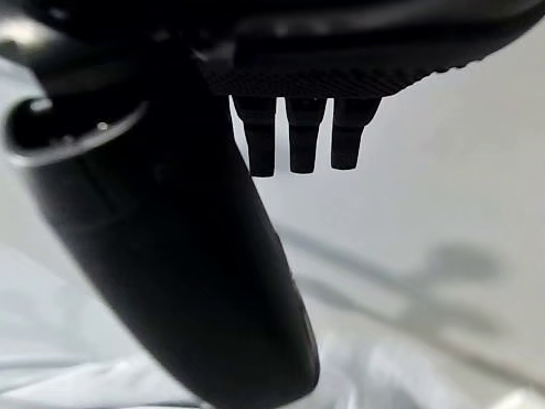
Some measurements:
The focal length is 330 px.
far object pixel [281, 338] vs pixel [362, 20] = pixel [281, 338]
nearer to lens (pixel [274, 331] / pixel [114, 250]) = pixel [114, 250]
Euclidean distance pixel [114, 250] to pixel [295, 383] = 7 cm
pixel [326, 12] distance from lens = 5 cm
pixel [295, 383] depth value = 10 cm
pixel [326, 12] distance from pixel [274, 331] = 7 cm
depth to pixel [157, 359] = 9 cm
